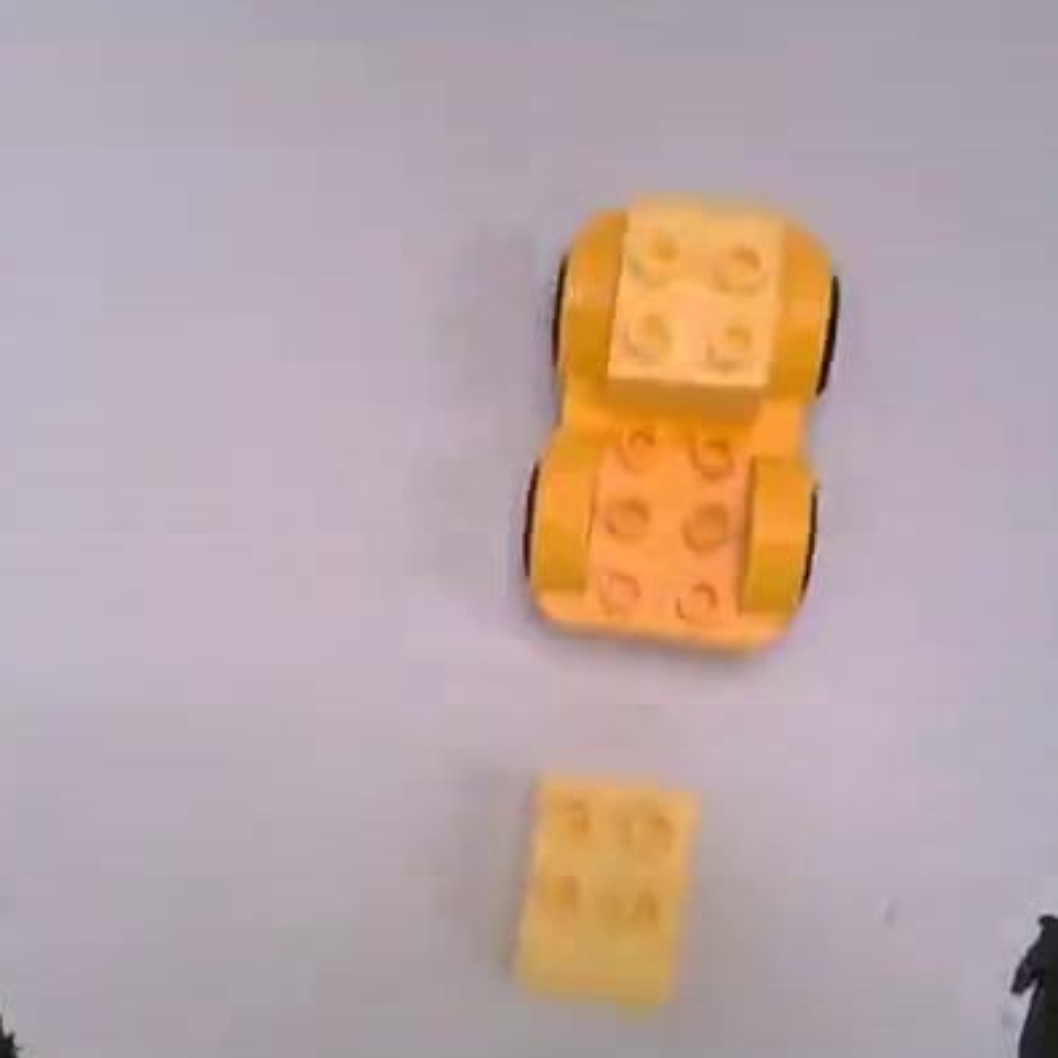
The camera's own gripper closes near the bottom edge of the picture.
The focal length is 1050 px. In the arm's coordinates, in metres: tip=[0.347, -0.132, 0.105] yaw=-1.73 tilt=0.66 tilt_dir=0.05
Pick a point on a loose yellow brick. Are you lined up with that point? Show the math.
Loose yellow brick: at (601, 893)
Spot straight below the gripper: (610, 910)
Error right in the image ≈ -0.002 m
Error up in the image ≈ 0.004 m
Image right, in the arm's axes = (cos(yaw), sin(yaw)) = (cos(-1.73), sin(-1.73)) = (-0.159, -0.987)
Image up, in the arm's axes = (-sin(yaw), cos(yaw)) = (0.987, -0.159)
Move = error right × image right + error up × image up = -0.002 × (-0.159, -0.987) + 0.004 × (0.987, -0.159) = (0.004, 0.001) m
New position = tip + move = (0.347, -0.132) + (0.004, 0.001) = (0.351, -0.131) m
Length of the move = √(0.004² + 0.001²) = 0.004 m
Lined up (within 0.02 m)? 0.004 < 0.02, so yes
